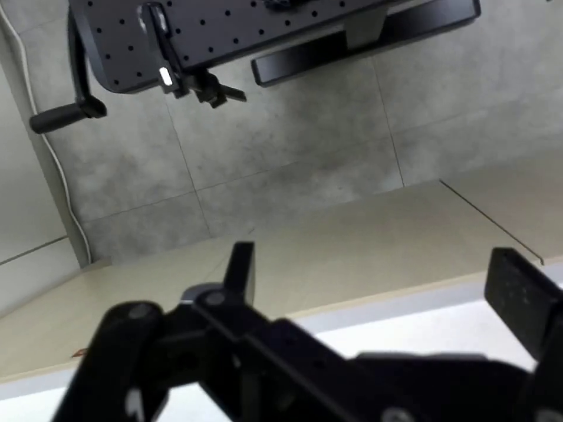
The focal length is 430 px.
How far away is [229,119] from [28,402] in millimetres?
1023

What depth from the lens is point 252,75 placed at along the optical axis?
1.336m

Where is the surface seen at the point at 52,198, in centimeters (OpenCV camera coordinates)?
(-74.0, -4.1, 142.1)

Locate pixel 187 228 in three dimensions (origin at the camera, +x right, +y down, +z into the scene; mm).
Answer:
(-317, 59, 1464)

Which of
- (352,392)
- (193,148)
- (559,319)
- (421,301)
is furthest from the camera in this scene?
(193,148)

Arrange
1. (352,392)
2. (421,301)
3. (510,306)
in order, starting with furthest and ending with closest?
(421,301) → (510,306) → (352,392)

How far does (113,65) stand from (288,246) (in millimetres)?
503

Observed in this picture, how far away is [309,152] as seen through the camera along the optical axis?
4.430 ft

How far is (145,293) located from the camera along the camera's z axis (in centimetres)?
86.8

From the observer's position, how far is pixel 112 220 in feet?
4.937

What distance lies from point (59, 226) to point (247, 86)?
75.4 cm

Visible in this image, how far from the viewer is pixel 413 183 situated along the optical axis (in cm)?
130.8

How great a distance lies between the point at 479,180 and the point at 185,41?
798 mm

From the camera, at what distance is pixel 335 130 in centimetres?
132.6

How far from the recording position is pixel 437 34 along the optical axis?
1.219 meters

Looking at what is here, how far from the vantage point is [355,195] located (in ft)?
4.427

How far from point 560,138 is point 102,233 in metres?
1.483

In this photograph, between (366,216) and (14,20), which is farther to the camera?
(14,20)

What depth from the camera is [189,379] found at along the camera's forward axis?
0.116 m

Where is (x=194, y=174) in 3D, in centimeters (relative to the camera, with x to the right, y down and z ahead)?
(-28.3, -12.1, 142.5)

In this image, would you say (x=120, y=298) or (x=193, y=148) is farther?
(x=193, y=148)

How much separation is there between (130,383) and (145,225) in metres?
1.467
